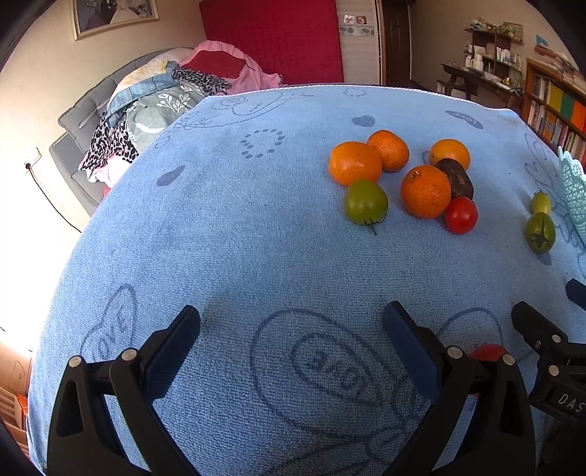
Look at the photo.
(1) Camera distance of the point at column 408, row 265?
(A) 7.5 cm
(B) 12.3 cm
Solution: (B)
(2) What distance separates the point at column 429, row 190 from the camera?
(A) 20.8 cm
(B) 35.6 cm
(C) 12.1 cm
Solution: (C)
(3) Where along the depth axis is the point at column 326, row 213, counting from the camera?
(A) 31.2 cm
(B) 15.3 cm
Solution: (B)
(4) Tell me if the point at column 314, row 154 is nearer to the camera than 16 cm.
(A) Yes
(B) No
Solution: (B)
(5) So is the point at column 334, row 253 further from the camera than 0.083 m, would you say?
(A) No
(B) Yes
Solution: (B)
